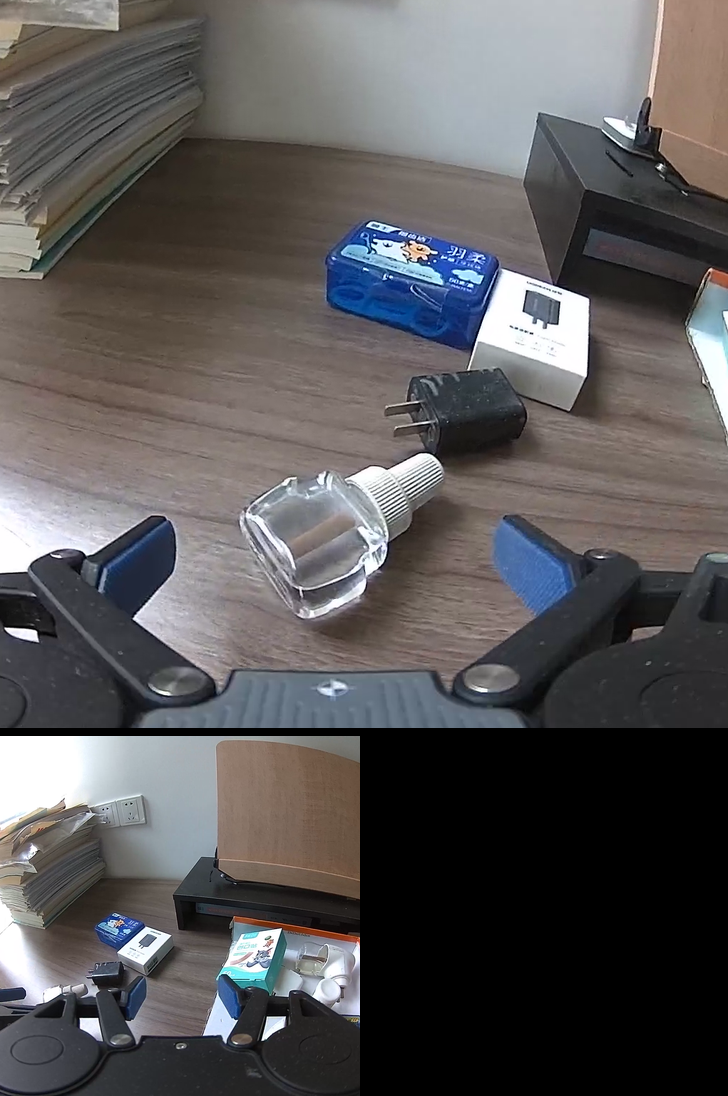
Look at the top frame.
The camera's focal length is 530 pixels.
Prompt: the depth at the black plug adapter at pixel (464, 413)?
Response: 219 millimetres.

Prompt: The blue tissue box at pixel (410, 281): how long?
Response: 88 millimetres.

